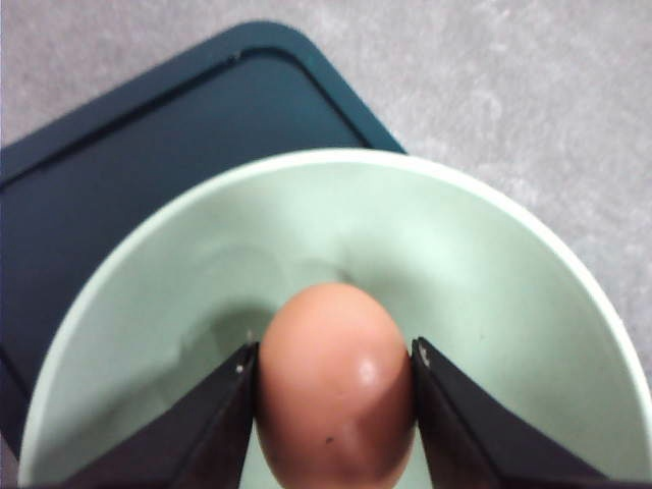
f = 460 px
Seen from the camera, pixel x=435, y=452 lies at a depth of 10.2 centimeters.
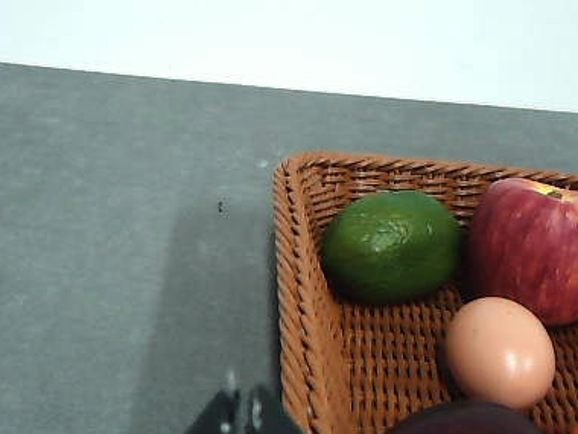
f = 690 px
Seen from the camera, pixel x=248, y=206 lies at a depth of 48.4 centimeters.
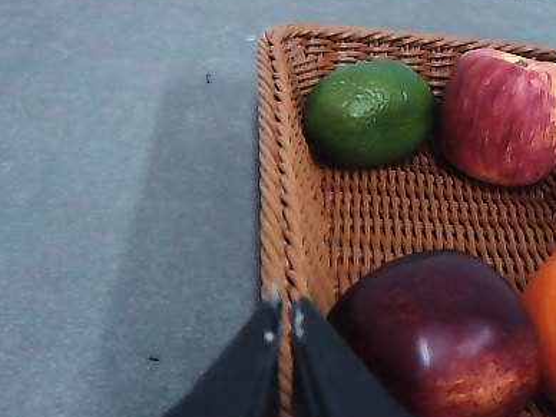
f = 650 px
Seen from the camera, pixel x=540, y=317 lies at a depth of 22.8 centimeters.
